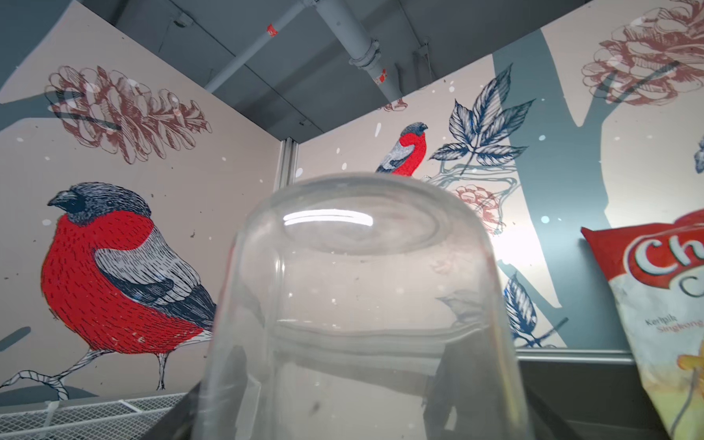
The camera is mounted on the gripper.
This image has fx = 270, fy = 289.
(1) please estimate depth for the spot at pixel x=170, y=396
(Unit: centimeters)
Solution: The spot at pixel x=170, y=396 appears at a camera distance of 42.8 centimetres.
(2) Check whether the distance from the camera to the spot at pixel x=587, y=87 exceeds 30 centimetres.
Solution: Yes
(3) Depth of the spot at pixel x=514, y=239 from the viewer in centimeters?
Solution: From the viewpoint of this photo, the spot at pixel x=514, y=239 is 40.1 centimetres away.
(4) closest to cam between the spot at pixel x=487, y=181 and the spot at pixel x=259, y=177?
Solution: Of the spot at pixel x=487, y=181 and the spot at pixel x=259, y=177, the camera is closer to the spot at pixel x=487, y=181.
